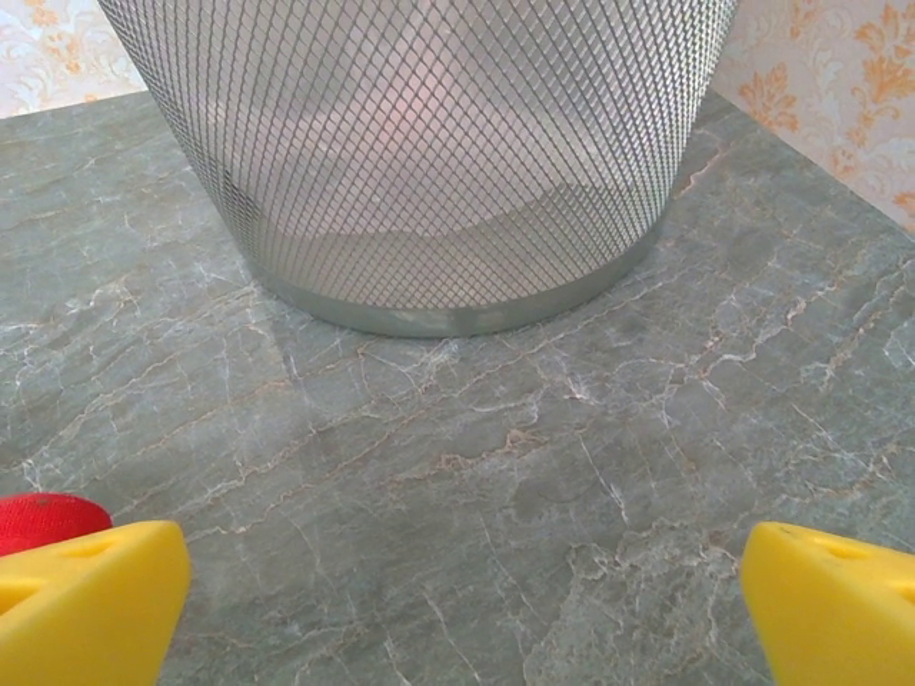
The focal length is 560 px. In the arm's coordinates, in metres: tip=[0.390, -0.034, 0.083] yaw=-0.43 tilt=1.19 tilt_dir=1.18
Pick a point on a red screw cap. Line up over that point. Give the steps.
Red screw cap: at (43, 515)
Going straight down, the gripper lands at: (489, 650)
Gap right in the picture ~ -0.102 m
Gap up in the picture ~ 0.020 m
Picture right, in the arm's axes = (cos(yaw), sin(yaw)) = (cos(-0.43), sin(-0.43)) = (0.909, -0.417)
Picture up, in the arm's axes = (-sin(yaw), cos(yaw)) = (0.417, 0.909)
Move = gap right * picture right + gap up * picture up = -0.102 * (0.909, -0.417) + 0.020 * (0.417, 0.909) = (-0.084, 0.061) m
Goal = tip + move = (0.390, -0.034) + (-0.084, 0.061) = (0.306, 0.027) m
Length of the move = sqrt((-0.084)**2 + 0.061**2) = 0.104 m
Lined up before moving (within 0.02 m)? 0.104 >= 0.02, so no
